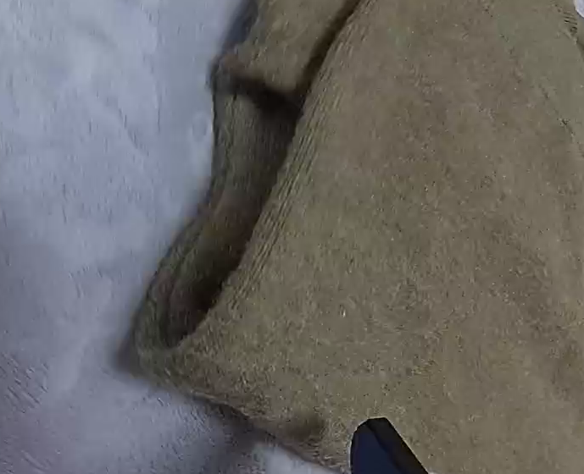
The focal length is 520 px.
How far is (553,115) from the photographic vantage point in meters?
0.22

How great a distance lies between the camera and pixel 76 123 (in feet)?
0.32

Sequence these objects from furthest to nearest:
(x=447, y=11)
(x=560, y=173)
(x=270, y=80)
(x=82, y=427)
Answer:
(x=560, y=173), (x=447, y=11), (x=270, y=80), (x=82, y=427)

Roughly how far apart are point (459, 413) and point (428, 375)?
1.00 inches

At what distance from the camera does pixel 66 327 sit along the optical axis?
94mm

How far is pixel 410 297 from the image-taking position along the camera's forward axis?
150 mm

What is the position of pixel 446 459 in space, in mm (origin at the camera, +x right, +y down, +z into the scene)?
(56, 73, 163)

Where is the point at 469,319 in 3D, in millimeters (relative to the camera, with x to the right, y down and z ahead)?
(61, 26, 169)

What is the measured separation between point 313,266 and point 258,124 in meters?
0.04

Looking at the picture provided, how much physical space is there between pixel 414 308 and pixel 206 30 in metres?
0.10

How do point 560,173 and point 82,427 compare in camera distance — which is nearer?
point 82,427

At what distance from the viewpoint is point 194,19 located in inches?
4.67

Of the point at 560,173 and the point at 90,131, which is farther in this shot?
the point at 560,173

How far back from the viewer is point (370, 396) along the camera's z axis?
0.460 ft

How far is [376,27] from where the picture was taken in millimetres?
146

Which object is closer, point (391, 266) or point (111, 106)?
point (111, 106)

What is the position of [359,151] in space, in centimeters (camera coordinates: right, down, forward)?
(1.9, -2.3, 13.8)

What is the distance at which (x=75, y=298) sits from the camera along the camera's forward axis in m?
0.10

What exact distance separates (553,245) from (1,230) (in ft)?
0.68

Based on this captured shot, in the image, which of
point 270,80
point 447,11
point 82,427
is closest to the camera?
point 82,427

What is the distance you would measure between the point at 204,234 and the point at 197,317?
18 mm

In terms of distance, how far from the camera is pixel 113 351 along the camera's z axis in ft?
0.33
